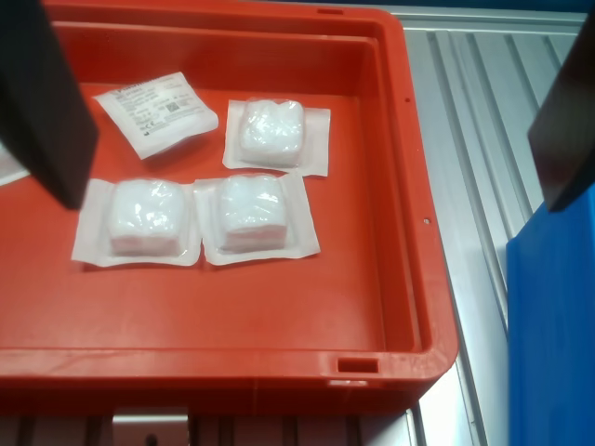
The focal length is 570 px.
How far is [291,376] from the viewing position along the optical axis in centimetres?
29.3

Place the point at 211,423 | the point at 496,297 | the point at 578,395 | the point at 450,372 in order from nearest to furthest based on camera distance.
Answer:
the point at 578,395
the point at 211,423
the point at 450,372
the point at 496,297

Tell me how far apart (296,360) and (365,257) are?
0.459 feet

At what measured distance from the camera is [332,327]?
389 millimetres

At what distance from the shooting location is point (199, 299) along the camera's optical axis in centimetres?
39.1

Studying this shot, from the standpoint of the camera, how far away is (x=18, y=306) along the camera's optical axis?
37.7 centimetres

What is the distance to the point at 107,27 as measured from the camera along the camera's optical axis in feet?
1.448

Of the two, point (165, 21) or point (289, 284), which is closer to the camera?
point (289, 284)

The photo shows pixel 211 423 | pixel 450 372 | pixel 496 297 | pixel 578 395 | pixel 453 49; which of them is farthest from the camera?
pixel 453 49

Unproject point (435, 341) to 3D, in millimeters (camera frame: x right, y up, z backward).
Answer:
(75, -67, -309)

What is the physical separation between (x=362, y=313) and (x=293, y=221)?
84mm

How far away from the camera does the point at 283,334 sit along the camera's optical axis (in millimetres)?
383

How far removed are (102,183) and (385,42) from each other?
0.241 metres

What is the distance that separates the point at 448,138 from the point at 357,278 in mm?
165

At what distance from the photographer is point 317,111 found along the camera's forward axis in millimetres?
489

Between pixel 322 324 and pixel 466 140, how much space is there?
0.218 m

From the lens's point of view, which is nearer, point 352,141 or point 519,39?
point 352,141

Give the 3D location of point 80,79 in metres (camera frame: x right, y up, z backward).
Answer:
(-0.183, 0.116, -0.482)

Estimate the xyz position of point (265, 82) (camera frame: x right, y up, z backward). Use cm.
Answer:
(-2.8, 11.7, -49.2)

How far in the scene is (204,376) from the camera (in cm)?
29.1

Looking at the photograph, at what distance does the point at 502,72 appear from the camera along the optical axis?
21.50 inches

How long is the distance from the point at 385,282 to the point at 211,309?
0.397 feet
